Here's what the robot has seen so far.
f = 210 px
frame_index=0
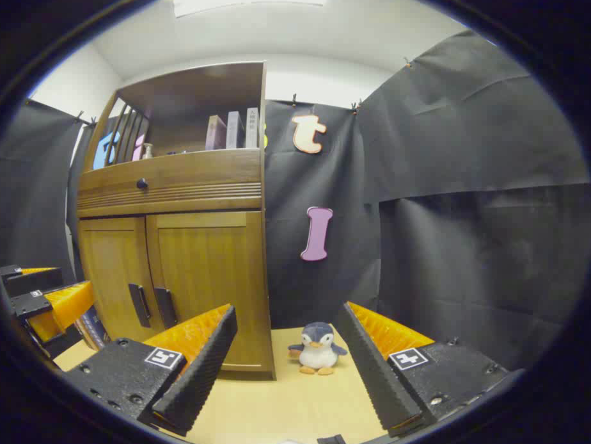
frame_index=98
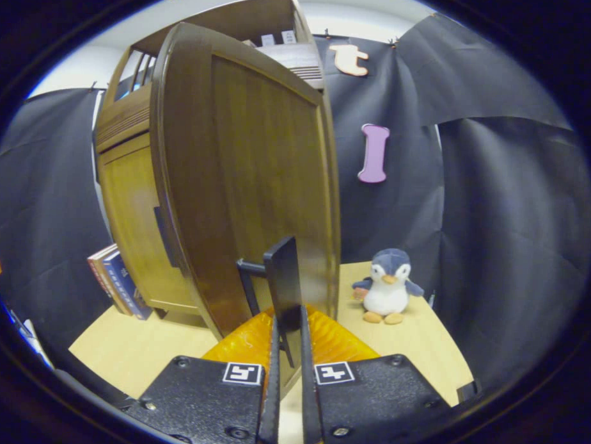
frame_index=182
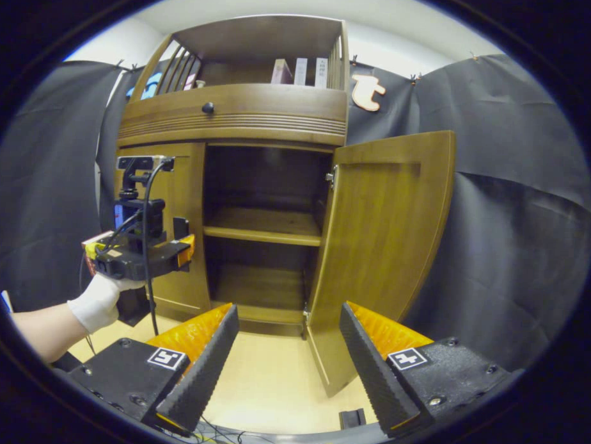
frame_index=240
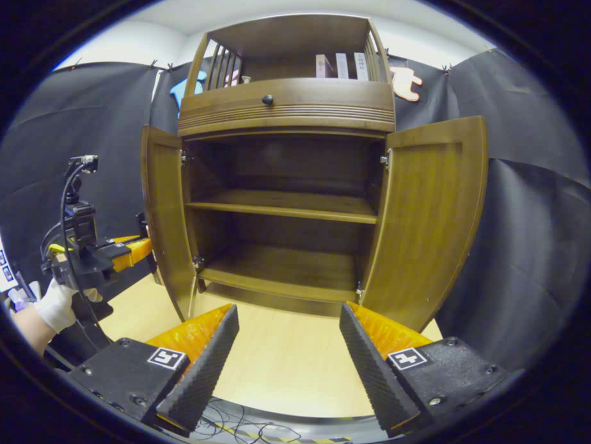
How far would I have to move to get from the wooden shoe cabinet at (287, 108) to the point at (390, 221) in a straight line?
I'd say 36 centimetres.
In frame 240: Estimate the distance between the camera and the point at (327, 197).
The depth is 67 centimetres.
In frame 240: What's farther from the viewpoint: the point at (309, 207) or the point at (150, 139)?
The point at (309, 207) is farther.
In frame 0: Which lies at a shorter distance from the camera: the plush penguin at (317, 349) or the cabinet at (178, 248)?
That would be the cabinet.
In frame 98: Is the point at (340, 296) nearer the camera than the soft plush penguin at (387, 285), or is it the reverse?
It's the soft plush penguin at (387, 285).
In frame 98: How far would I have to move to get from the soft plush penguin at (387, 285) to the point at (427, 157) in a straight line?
71 centimetres
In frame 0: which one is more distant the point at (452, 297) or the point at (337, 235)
I think the point at (337, 235).
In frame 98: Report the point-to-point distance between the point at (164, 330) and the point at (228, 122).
About 69 centimetres apart.
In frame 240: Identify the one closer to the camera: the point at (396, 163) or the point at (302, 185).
The closer one is the point at (396, 163).
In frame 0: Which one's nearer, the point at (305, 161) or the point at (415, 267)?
The point at (415, 267) is in front.
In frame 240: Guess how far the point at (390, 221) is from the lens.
Approximately 39 centimetres.
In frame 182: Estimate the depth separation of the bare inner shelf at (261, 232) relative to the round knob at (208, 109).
12 centimetres farther.
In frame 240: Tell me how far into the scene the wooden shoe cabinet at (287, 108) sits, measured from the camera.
40 centimetres or so.
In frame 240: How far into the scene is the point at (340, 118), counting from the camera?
39 centimetres, roughly.
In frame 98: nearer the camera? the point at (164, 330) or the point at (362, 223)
the point at (164, 330)
